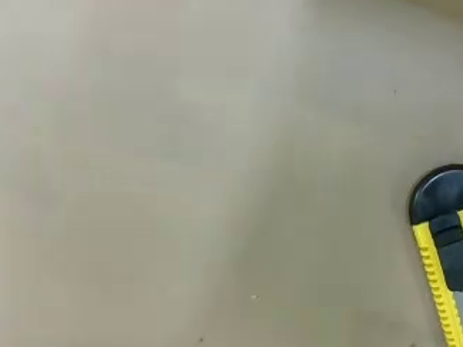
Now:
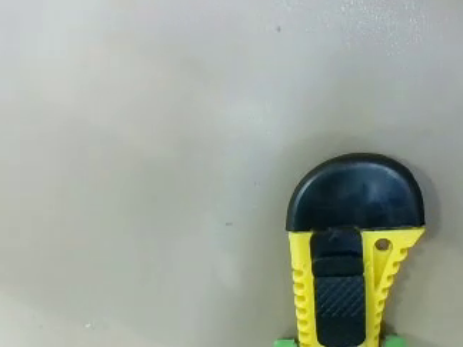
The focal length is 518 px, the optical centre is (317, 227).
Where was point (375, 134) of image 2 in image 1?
[455, 155]
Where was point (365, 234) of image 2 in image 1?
[459, 213]
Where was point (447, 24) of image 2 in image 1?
out of view
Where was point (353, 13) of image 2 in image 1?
[441, 81]
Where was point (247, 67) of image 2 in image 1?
[378, 115]
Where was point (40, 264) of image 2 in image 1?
[218, 253]
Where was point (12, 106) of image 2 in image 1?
[202, 138]
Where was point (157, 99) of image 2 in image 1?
[318, 135]
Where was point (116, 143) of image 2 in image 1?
[287, 164]
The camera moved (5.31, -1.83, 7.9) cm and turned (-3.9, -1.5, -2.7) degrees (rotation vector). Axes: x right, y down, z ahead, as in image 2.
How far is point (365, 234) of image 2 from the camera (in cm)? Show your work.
In image 1: (459, 213)
Lens distortion: small
Without the rotation = (459, 213) rotated by (3.9, 1.5, 2.7) degrees = (476, 184)
Shift in x = 476 - 365 = 111 px
Pixels from centre = 476 - 317 = 159 px
Depth = (focal length · move right - pixels from centre · move ahead) / shift = (518 · 5.31 - 159 · 7.9) / 111 = (2750.58 - 1256.1) / 111 = 1494.48 / 111 = 13.5 cm
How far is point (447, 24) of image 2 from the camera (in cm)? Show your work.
In image 1: out of view, so can't triangulate
Depth ≈ 12.9 cm
